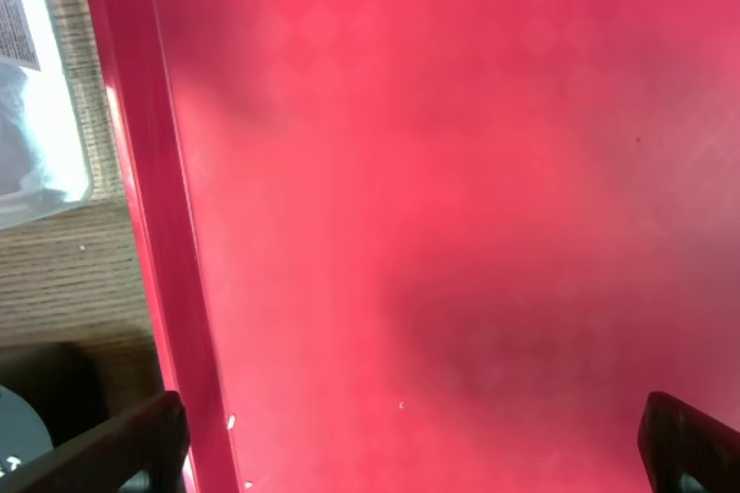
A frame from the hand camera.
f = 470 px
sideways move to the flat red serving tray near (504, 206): Right: 3.5 centimeters
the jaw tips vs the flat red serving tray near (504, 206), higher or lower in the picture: Lower
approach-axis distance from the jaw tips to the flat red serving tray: 10.6 centimeters
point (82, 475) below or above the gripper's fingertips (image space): Below
